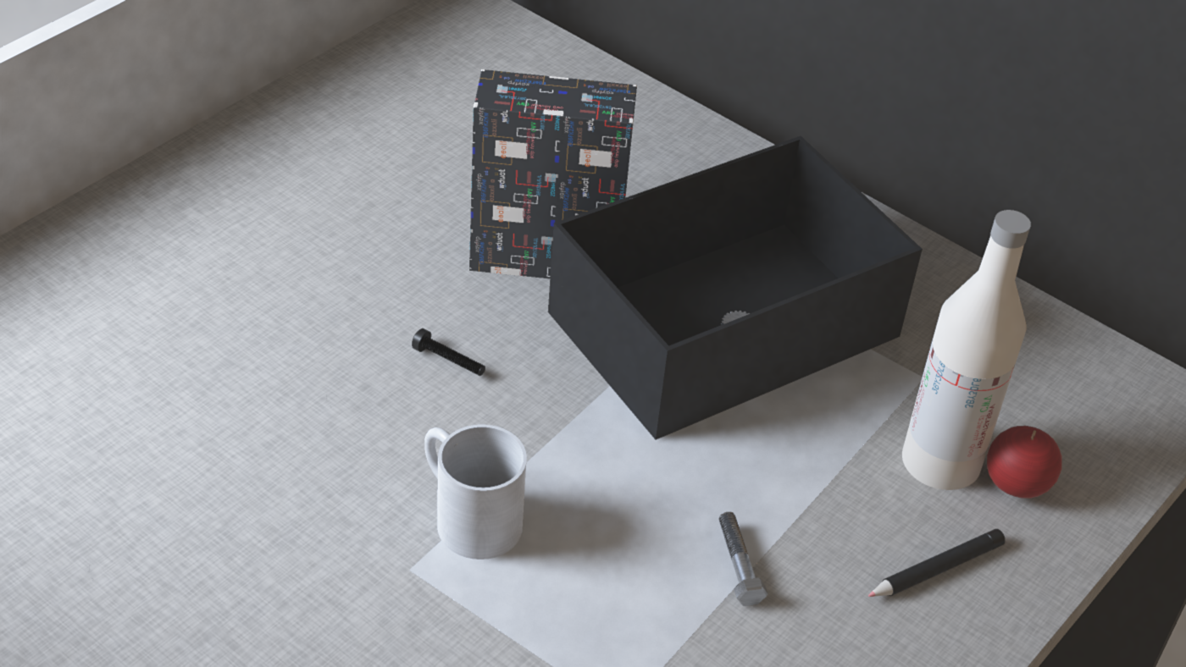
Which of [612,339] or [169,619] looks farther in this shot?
[612,339]

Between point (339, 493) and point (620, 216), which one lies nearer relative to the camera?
point (339, 493)

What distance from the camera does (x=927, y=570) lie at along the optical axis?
5.329 feet

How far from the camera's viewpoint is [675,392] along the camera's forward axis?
1702mm

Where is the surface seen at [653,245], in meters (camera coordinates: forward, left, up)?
(1.870, -0.062, 0.090)

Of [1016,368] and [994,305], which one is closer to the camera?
[994,305]

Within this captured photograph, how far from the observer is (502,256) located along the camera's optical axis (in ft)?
6.14

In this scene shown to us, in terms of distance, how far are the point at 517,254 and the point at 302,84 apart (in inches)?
15.84

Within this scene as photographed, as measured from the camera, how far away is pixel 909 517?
1687 mm

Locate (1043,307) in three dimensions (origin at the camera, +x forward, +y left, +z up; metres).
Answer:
(1.908, -0.472, 0.027)

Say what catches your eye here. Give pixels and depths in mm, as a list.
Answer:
- bolt (445,352): 1780 mm
- box (542,162): 1782 mm

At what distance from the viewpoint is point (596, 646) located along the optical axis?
155.9cm

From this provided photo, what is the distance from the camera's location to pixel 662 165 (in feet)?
6.68

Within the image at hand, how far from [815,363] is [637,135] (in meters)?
0.41

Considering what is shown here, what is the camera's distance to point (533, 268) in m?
1.88

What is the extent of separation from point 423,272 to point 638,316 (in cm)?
30.0

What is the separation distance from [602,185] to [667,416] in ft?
0.80

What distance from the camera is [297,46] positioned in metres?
2.10
